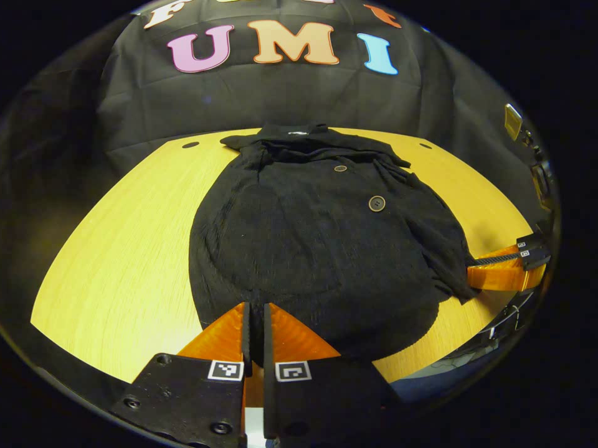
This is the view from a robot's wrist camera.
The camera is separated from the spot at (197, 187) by 11 inches.
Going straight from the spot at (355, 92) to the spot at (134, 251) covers 35 inches.
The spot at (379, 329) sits 5 inches from the camera.
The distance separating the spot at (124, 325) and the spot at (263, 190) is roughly 9 inches.
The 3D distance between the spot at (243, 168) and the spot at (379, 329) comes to 11 inches.
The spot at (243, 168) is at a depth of 11 inches.
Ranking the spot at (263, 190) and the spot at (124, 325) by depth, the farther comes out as the spot at (263, 190).
